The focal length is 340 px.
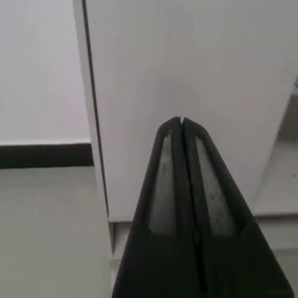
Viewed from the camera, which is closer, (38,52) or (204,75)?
(204,75)

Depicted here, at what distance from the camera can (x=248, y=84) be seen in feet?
1.231

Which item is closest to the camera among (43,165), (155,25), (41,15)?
(155,25)

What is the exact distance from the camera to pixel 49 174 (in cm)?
76.3

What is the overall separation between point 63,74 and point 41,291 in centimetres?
38.2

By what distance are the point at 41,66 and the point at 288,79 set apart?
1.401 feet

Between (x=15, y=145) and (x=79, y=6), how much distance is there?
50.0cm

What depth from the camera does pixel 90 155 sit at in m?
0.759

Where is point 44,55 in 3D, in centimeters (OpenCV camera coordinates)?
(-18.4, -16.4, 60.1)

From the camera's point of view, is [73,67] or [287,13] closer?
[287,13]

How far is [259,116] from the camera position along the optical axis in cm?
41.0

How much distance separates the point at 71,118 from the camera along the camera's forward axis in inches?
27.49

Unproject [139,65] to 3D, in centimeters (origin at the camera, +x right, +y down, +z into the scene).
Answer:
(-0.9, -8.5, 34.5)

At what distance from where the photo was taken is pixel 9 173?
2.495 feet

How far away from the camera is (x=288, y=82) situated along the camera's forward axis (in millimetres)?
378

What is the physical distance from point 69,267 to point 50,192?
0.574 feet

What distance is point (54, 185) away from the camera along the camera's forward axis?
740mm
